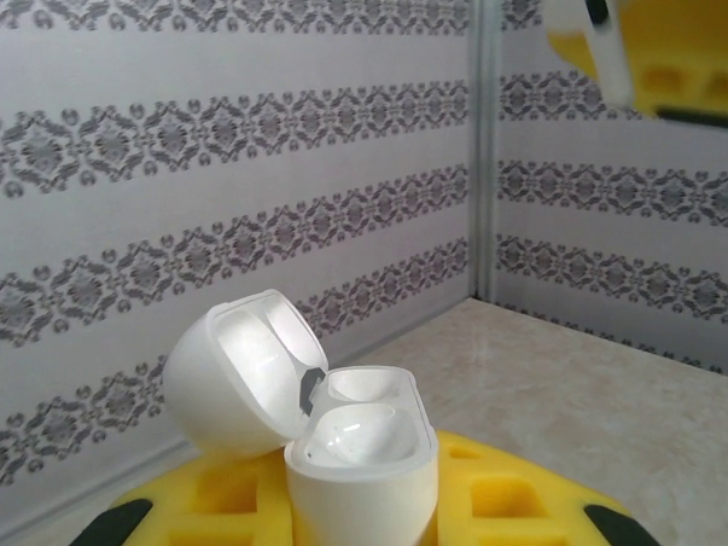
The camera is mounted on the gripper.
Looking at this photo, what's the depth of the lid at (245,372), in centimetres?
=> I'd estimate 6.6 centimetres.
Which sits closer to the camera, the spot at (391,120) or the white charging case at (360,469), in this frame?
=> Closer: the white charging case at (360,469)
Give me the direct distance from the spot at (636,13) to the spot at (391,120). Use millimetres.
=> Looks like 619 millimetres.
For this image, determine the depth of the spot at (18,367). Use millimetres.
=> Maybe 444 millimetres.
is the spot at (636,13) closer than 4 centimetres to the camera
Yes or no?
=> no
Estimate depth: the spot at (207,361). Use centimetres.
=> Close to 6.3 centimetres.
